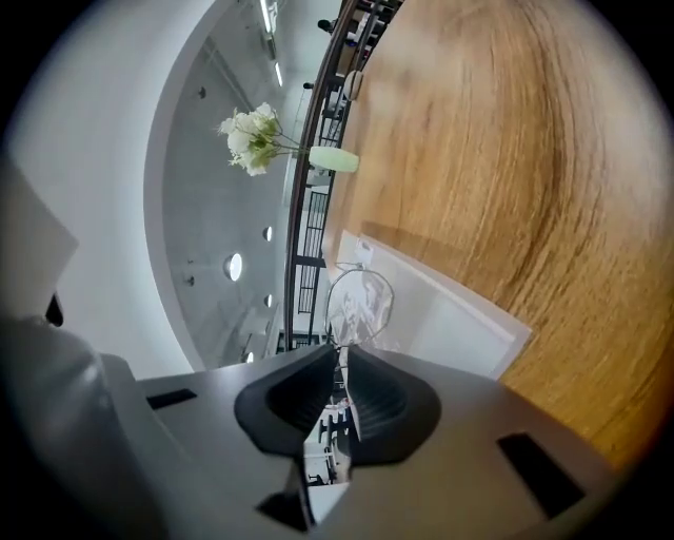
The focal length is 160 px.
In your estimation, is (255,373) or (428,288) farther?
(428,288)

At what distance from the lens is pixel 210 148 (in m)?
2.170

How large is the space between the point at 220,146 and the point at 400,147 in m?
4.296

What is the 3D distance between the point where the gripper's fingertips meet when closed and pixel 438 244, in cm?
11.3

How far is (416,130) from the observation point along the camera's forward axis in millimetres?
138

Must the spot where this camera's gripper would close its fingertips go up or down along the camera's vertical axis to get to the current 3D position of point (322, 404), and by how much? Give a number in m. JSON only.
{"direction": "down", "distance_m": 0.032}

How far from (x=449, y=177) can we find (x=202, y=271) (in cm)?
398.3

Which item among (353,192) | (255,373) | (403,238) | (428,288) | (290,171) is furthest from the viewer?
(290,171)

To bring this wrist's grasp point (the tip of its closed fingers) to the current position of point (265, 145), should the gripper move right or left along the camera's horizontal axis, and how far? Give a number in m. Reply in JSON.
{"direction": "left", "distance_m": 0.138}

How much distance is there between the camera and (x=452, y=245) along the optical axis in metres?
0.101

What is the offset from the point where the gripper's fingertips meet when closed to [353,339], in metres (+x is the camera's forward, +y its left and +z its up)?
(0.070, -0.023, -0.027)

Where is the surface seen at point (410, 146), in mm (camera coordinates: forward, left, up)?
(153, -84, 148)

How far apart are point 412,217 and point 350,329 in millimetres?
146

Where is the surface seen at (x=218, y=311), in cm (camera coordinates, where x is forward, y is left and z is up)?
(335.2, 301.8, -102.7)

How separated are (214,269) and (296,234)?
3389 millimetres

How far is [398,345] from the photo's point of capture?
0.100 meters

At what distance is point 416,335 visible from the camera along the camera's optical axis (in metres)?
0.086

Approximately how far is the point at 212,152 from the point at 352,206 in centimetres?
392.9

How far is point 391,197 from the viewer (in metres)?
0.196

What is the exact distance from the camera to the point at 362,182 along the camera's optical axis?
1.041ft

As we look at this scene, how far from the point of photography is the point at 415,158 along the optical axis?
0.473ft

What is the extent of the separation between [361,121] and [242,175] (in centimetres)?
472.3

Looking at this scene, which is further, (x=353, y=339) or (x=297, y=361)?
(x=353, y=339)

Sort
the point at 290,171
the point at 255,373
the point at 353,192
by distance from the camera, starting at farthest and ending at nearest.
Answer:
the point at 290,171 > the point at 353,192 > the point at 255,373

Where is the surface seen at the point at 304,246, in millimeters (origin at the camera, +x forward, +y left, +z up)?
(6268, 1400, 967)

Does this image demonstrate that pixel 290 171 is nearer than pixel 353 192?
No

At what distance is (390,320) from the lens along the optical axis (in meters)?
0.115
